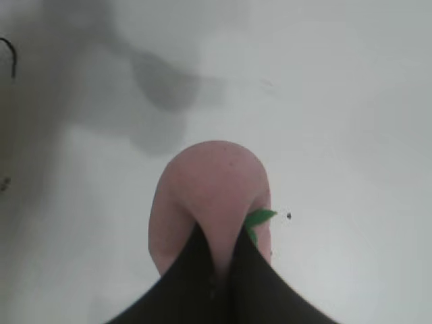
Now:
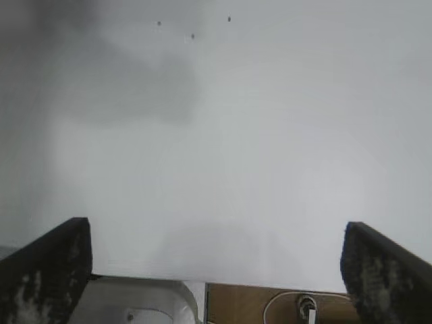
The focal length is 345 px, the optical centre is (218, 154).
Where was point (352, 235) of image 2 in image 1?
on the gripper
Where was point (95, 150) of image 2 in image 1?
out of view
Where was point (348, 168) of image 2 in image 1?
out of view
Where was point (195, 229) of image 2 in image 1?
out of view
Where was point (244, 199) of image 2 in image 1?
out of view
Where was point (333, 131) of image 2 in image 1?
out of view
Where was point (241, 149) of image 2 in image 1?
out of view
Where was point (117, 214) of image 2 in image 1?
out of view
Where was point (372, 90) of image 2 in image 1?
out of view
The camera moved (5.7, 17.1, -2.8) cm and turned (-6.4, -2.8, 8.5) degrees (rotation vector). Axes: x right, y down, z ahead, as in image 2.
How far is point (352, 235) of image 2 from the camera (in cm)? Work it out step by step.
Match in image 1: it moves with the camera, so can't triangulate
Depth: about 11.5 cm
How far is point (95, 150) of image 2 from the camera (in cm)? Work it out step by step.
Match in image 1: out of view, so can't triangulate
Depth: about 34.0 cm
